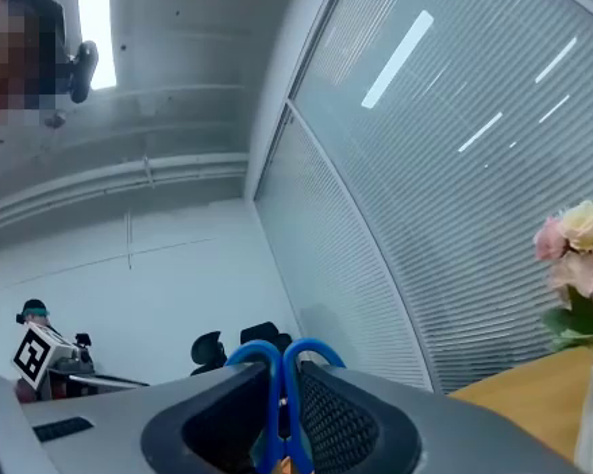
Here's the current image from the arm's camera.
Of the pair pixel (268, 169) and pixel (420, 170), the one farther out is pixel (268, 169).
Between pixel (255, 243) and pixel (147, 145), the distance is one hundred seventy-three centimetres.
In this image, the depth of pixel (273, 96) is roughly one hundred forty-two centimetres.
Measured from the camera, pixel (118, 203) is one hundred eighty-three centimetres away.
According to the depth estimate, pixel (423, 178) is sixty-six centimetres from the camera.
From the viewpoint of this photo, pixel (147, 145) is one hundred ninety-six centimetres away.
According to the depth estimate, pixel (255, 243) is two hundred twelve centimetres from the camera.
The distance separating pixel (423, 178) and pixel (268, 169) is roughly one hundred thirty-four centimetres.
